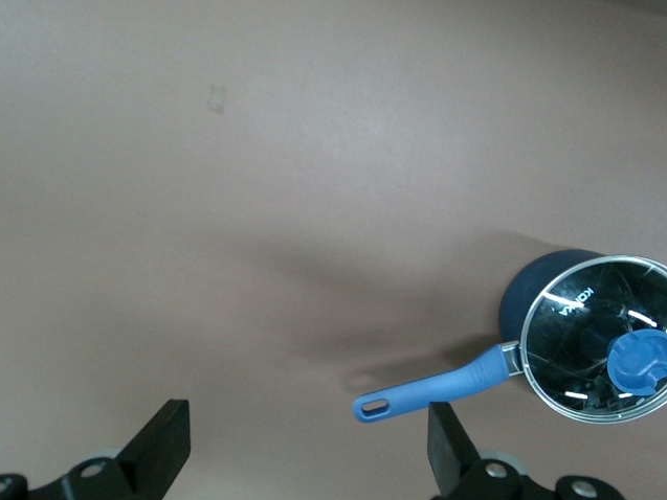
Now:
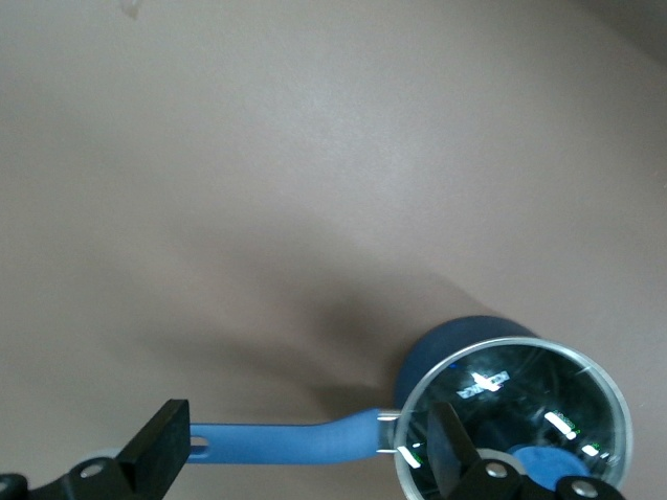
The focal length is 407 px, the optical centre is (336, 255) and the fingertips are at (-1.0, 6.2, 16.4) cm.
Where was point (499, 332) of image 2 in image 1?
[574, 260]
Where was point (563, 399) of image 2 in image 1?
[638, 296]
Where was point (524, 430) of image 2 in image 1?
[616, 326]
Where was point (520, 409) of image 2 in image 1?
[609, 311]
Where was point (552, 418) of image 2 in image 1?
[633, 314]
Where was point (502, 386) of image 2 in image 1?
[589, 299]
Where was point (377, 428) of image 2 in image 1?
[504, 358]
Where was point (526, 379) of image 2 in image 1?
[606, 288]
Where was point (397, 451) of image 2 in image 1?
[526, 369]
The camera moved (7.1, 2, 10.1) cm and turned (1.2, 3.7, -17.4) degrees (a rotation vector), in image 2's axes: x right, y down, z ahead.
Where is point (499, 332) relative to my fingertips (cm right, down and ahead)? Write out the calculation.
Same point in image 1: (574, 260)
Lens distortion: small
With the camera's turn undone = (574, 260) rotated by (-1.2, -3.7, 17.4) degrees = (528, 333)
Disparity in x = 528 - 499 = 29 px
Pixels from centre = 528 - 336 = 192 px
Depth = (focal length * move right - pixels from centre * move ahead) / disparity = (407 * 7.1 - 192 * 10.1) / 29 = (2889.7 - 1939.2) / 29 = 950.5 / 29 = 32.8 cm
Right of the camera ≈ 13.3 cm
Down from the camera ≈ 6.2 cm
From the fingertips = (right, down, depth) - fingertips = (13.3, 6.2, 32.8) - (-1.0, 6.2, 16.4) = (14.3, 0.0, 16.4) cm
Between the fingers? no
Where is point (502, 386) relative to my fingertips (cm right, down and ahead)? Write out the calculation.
Same point in image 1: (589, 299)
Lens distortion: small, but the parallax is too slight for a reliable depth
Estimated depth ≈ 29.4 cm
Right of the camera = (x - centre x) * depth / focal length = (502 - 336) * 29.4 / 407 = 12.0 cm
Down from the camera = (y - centre y) * depth / focal length = (386 - 255) * 29.4 / 407 = 9.5 cm
From the fingertips = (right, down, depth) - fingertips = (12.0, 9.5, 29.4) - (-1.0, 6.2, 16.4) = (13.0, 3.3, 13.0) cm
Between the fingers? no
